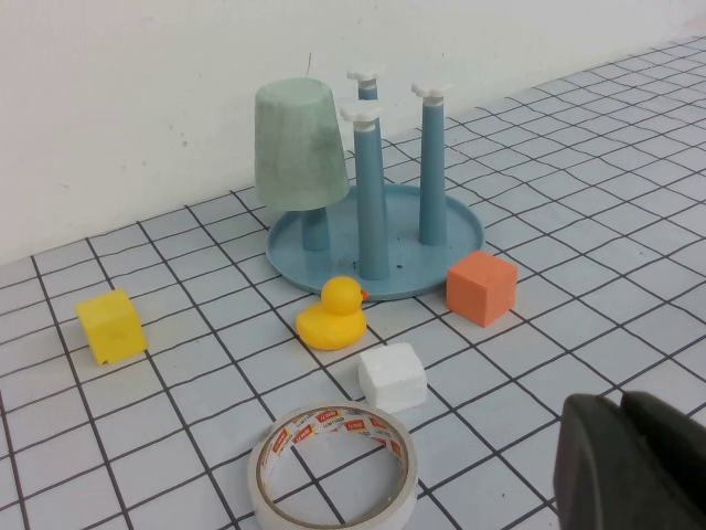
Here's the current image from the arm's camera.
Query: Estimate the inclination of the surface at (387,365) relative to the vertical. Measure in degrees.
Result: 86°
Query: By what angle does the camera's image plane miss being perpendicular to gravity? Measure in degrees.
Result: 58°
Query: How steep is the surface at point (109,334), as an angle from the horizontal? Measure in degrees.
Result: 89°
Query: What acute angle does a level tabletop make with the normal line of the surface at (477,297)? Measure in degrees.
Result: 4°
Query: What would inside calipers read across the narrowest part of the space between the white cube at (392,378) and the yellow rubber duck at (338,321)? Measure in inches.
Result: 1.7 inches
